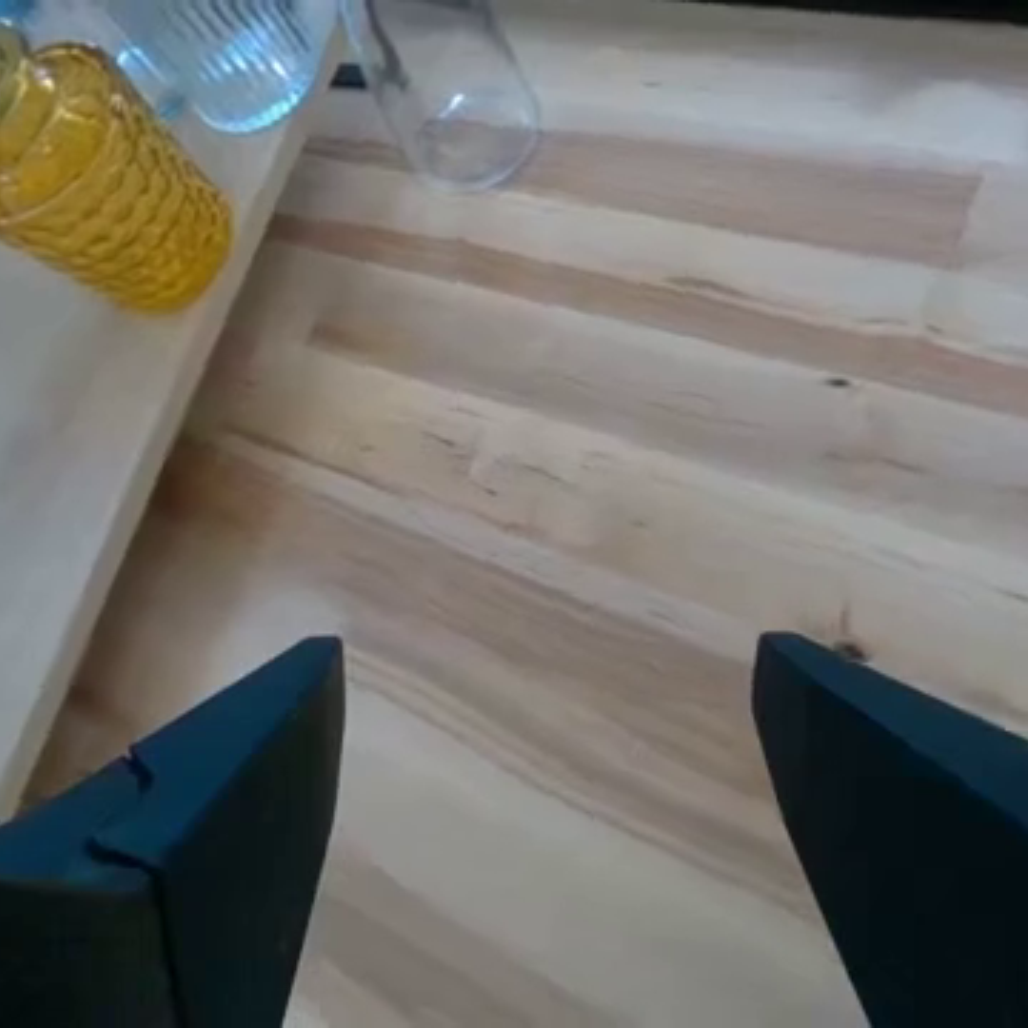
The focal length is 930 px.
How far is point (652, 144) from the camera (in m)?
0.36
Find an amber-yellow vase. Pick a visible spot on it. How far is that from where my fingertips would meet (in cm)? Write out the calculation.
Where the fingertips would meet: at (565, 672), depth ≈ 10.9 cm
Amber-yellow vase: at (78, 184), depth ≈ 29.8 cm
Ahead = object depth − fingertip depth = 29.8 − 10.9 = 18.9 cm
Right of the fingertips ≈ -13.9 cm
Down from the fingertips ≈ -12.6 cm
Total distance = √(ahead² + right² + down²) = √(18.9² + (-13.9)² + (-12.6)²) = 26.6 cm
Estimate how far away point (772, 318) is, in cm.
32.7
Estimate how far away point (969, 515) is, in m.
0.29
